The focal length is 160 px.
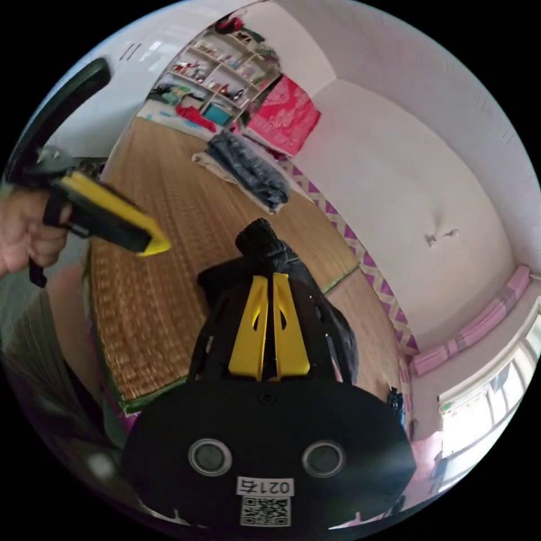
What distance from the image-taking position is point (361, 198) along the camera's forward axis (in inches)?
95.07

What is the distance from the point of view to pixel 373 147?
2009mm

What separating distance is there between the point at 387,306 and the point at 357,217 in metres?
1.708

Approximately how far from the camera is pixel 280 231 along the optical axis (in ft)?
3.309

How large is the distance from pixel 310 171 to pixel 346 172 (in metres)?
0.751

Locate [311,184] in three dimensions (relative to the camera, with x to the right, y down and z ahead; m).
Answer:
(0.780, -1.817, 2.893)

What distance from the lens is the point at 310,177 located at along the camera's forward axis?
2866mm

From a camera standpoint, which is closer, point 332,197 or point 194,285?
point 194,285

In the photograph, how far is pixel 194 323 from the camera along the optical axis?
1.123 feet

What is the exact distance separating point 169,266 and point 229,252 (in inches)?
8.88

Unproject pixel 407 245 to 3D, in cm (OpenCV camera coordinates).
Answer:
(226.1, -48.7, 210.2)

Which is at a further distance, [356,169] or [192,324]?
[356,169]

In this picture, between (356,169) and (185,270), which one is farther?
(356,169)

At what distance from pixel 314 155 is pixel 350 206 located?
133.2 centimetres

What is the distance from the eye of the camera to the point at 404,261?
7.114 feet

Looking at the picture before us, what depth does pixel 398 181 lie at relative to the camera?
6.366 ft

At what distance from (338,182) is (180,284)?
3194 mm

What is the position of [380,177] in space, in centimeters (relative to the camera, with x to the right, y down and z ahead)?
(188.8, -168.8, 211.5)

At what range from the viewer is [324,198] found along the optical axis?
9.240 ft

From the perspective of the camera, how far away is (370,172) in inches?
86.44

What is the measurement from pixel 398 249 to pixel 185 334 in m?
3.056
